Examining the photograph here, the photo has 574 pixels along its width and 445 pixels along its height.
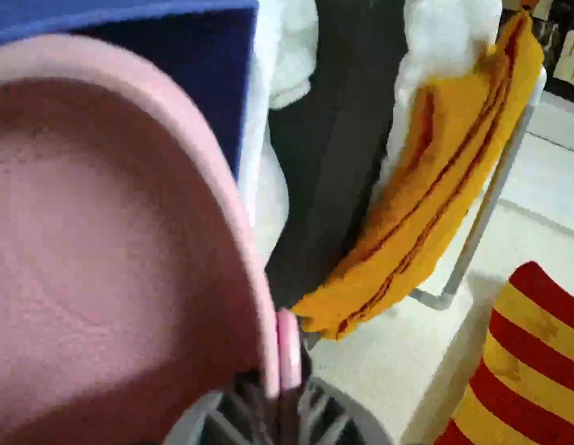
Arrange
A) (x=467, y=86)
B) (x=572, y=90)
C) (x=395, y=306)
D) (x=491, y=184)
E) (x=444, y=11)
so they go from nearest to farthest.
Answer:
(x=444, y=11), (x=467, y=86), (x=491, y=184), (x=395, y=306), (x=572, y=90)

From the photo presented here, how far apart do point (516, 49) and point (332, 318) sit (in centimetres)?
20.7

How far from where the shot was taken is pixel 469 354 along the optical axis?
0.451 m

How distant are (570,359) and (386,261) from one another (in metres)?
0.386

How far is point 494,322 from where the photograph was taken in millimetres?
471

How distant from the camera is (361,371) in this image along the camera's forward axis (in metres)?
0.414

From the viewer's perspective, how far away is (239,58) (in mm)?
111

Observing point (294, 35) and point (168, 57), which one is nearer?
point (168, 57)

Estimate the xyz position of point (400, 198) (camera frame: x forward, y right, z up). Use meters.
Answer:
(0.212, 0.061, 0.014)

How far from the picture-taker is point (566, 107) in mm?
1339

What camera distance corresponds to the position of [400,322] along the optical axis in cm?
47.9

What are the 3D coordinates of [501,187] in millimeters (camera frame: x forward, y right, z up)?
(351, 194, 34)

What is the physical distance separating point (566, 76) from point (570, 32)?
0.166 m

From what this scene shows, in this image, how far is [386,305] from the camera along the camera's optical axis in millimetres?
347

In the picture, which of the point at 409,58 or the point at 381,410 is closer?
the point at 409,58

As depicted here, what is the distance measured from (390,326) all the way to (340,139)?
1.050ft

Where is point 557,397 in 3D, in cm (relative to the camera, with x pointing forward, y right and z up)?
(40.4, 31.6, -19.6)

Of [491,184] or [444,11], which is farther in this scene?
[491,184]

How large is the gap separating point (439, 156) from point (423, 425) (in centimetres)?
30.2

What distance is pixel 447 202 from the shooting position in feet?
0.793

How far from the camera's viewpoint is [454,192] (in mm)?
235

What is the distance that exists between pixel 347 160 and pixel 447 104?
0.062 metres

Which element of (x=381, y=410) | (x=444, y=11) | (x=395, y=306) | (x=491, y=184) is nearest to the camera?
(x=444, y=11)
